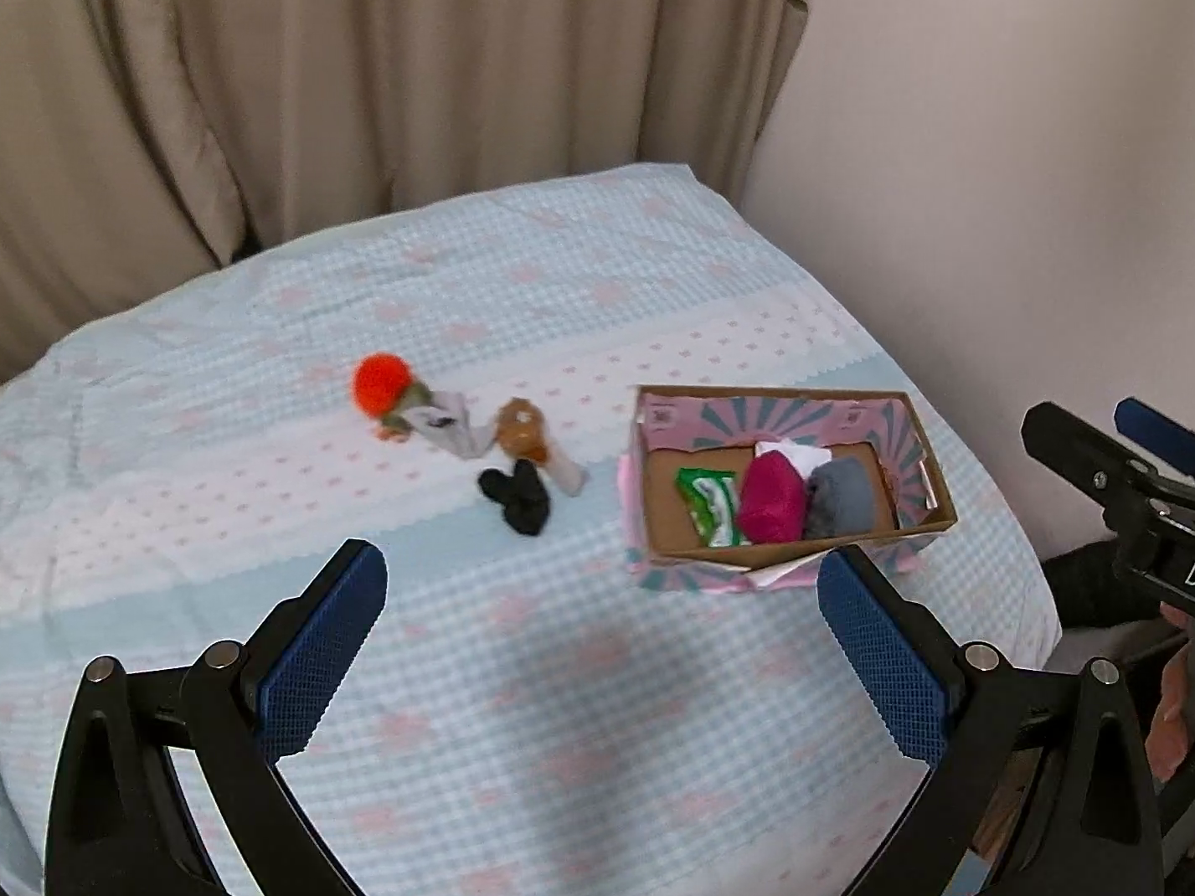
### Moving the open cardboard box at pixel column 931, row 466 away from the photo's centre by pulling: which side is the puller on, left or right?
right

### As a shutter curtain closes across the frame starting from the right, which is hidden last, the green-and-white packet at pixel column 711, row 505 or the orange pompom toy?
the orange pompom toy

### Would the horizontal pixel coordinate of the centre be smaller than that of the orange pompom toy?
no

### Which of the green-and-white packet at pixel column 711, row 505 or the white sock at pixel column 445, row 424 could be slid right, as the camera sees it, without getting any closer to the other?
the green-and-white packet

